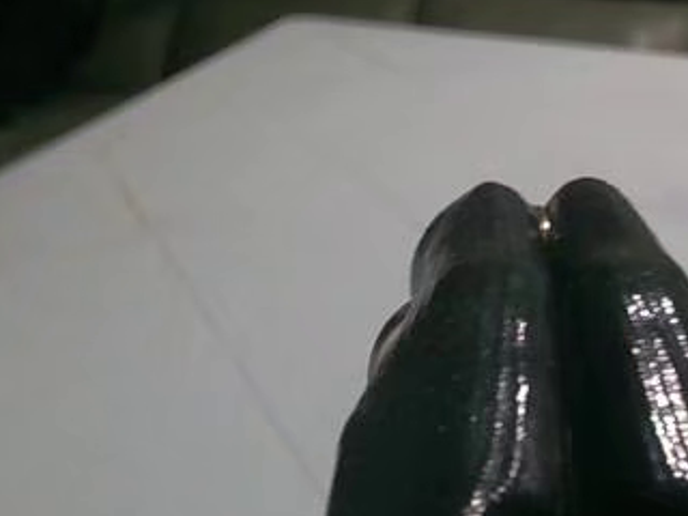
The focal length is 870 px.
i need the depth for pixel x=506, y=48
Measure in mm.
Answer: 809 mm
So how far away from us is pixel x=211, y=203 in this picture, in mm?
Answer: 461 mm
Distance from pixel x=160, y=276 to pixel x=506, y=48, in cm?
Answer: 51.5 cm
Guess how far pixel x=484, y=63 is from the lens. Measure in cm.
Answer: 77.9 cm
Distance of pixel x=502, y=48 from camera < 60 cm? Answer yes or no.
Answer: no
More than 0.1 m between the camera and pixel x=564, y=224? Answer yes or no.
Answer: no
